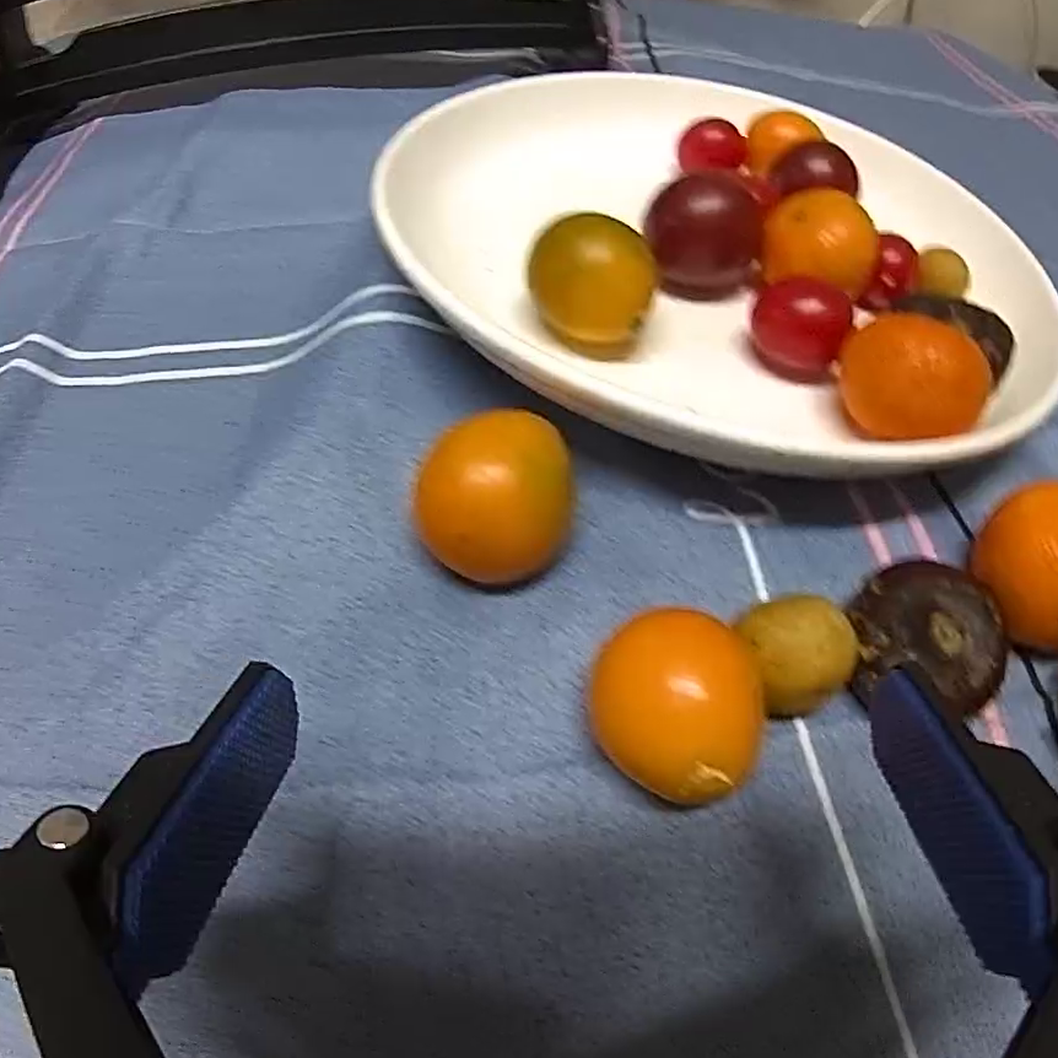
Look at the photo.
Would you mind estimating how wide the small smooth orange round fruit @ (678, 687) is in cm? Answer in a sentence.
From the image, the width of the small smooth orange round fruit @ (678, 687) is estimated at 3.3 cm.
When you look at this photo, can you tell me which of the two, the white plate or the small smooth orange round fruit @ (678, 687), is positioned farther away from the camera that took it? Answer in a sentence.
Between the white plate and the small smooth orange round fruit @ (678, 687), the more distant from the lens is the white plate.
